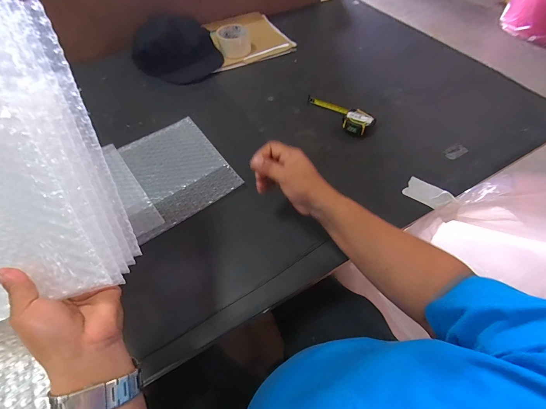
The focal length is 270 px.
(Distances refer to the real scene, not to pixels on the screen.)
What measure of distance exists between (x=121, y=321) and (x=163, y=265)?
0.172 m

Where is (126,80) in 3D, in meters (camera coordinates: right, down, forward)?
(-0.348, -0.296, 0.651)

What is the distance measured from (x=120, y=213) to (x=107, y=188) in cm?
2.5

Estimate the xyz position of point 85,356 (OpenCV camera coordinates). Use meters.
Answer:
(-0.151, 0.123, 0.220)

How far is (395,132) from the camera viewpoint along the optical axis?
88.4cm

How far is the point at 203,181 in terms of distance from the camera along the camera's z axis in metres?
0.500

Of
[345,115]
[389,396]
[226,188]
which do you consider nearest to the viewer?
[389,396]

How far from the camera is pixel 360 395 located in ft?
0.744

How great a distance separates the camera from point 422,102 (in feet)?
2.480

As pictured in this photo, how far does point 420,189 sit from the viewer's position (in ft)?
1.597

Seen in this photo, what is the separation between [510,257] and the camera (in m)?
0.675

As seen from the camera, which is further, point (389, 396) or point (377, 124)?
point (377, 124)

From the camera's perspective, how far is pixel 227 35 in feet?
2.446

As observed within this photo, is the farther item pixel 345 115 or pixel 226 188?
pixel 345 115

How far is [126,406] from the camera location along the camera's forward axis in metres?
0.222

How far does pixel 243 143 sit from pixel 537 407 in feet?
1.796

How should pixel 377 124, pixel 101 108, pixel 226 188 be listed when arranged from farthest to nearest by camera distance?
1. pixel 377 124
2. pixel 101 108
3. pixel 226 188

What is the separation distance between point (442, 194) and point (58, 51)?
0.556 m

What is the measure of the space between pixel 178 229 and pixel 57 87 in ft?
0.850

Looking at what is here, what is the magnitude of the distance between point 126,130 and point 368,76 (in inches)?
25.09

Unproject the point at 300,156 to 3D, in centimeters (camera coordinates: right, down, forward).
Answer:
(3.5, -6.1, 34.8)

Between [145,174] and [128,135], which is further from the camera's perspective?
[128,135]

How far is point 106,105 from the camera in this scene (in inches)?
24.95
